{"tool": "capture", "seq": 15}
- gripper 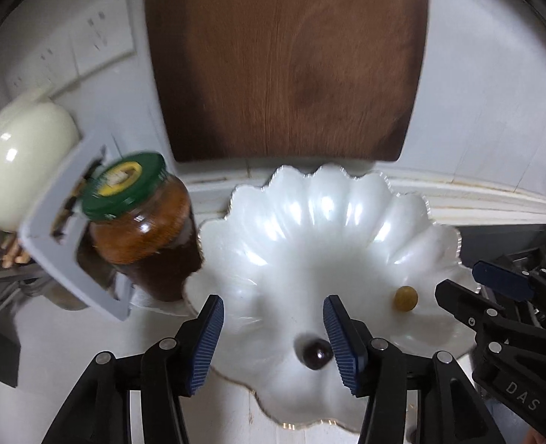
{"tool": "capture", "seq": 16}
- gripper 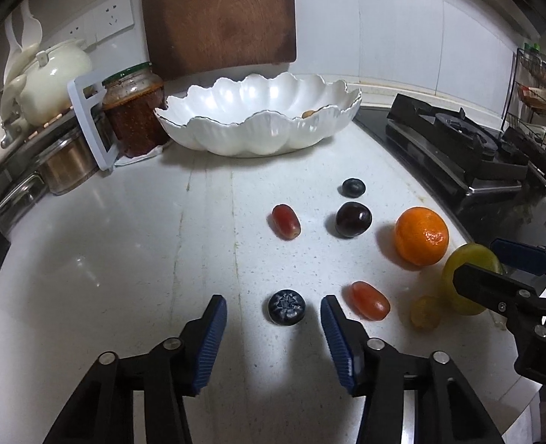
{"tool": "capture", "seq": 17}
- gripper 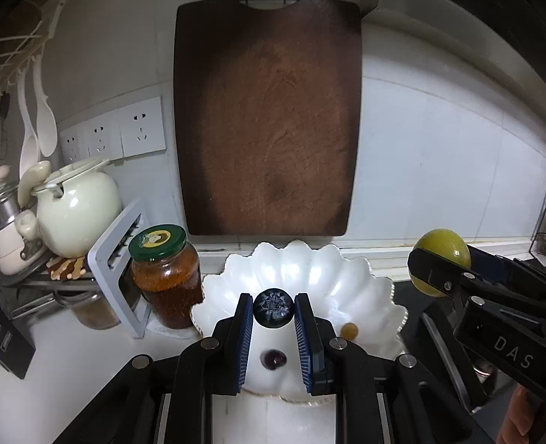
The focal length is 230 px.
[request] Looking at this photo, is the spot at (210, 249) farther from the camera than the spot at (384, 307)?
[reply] yes
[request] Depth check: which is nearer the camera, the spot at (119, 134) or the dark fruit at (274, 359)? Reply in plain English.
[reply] Of the two, the spot at (119, 134) and the dark fruit at (274, 359), the one nearest the camera is the dark fruit at (274, 359).
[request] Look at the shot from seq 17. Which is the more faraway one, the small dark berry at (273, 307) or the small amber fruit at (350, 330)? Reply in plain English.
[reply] Checking the small dark berry at (273, 307) against the small amber fruit at (350, 330), the farther from the camera turns out to be the small amber fruit.
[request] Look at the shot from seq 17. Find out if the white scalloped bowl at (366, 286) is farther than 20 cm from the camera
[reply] yes
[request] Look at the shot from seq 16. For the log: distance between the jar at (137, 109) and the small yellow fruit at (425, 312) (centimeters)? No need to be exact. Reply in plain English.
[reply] The 3D distance between the jar at (137, 109) and the small yellow fruit at (425, 312) comes to 39 cm.
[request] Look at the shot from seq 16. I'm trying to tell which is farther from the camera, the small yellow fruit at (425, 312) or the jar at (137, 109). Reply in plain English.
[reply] Out of the small yellow fruit at (425, 312) and the jar at (137, 109), the one further from the camera is the jar.
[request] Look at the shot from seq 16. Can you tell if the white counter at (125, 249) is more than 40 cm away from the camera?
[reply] no
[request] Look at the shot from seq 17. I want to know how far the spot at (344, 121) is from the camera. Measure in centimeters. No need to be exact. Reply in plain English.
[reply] The estimated depth of the spot at (344, 121) from the camera is 30 cm.
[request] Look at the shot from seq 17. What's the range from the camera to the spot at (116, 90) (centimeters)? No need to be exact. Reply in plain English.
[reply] The spot at (116, 90) is at a depth of 28 cm.
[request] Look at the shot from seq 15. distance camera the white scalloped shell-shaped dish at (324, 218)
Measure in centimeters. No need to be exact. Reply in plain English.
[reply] Measured from the camera, the white scalloped shell-shaped dish at (324, 218) is 29 cm away.
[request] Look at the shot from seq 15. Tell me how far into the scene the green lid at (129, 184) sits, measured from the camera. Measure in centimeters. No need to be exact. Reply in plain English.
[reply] The green lid at (129, 184) sits 15 cm from the camera.
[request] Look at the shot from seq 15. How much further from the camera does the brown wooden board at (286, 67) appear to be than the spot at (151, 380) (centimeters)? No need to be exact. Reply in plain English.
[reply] The range offset of the brown wooden board at (286, 67) beyond the spot at (151, 380) is 13 cm.
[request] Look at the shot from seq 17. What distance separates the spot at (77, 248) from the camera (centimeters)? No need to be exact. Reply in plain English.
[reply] The spot at (77, 248) lies at roughly 24 cm from the camera.
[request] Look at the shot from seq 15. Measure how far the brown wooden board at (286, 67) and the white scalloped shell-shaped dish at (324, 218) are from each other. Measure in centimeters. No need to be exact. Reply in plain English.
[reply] The brown wooden board at (286, 67) and the white scalloped shell-shaped dish at (324, 218) are 18 cm apart.
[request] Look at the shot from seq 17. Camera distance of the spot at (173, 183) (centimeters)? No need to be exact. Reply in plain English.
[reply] The spot at (173, 183) lies at roughly 37 cm from the camera.
